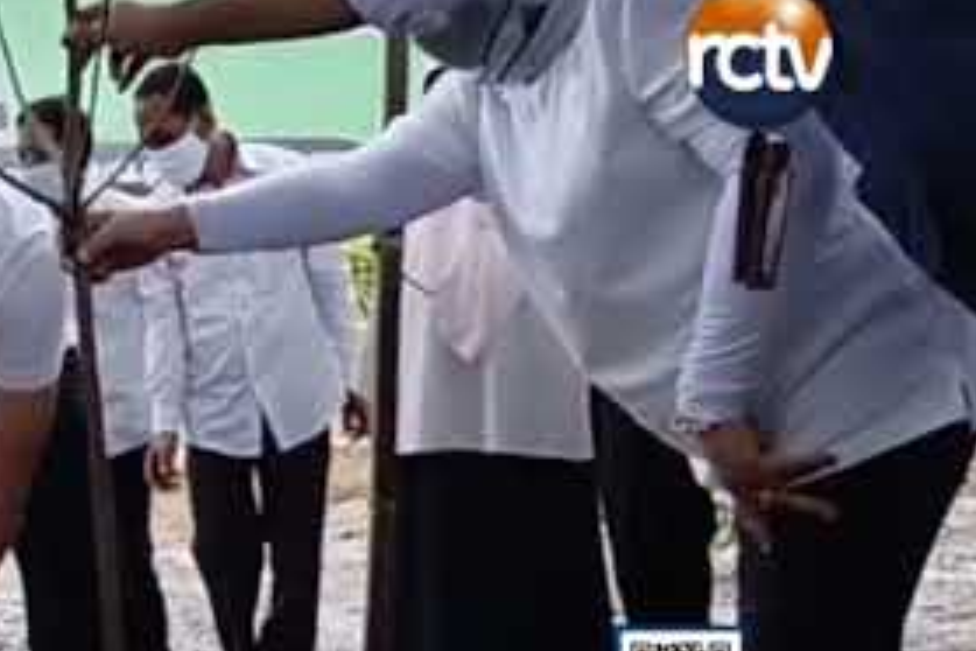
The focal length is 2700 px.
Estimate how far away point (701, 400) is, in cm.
335.9
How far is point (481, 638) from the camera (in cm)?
454.0
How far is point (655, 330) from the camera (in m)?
3.511
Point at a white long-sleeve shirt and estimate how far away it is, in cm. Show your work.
Location: (648, 225)
Edges: (404, 120), (963, 379)
Apparent span = √((963 − 404)² + (379 − 120)²) = 616 px
True span ≈ 77.8 cm
Distance from the camera = focal length × true span ÷ apparent span = 2700 × 77.8 ÷ 616 = 341.0 cm
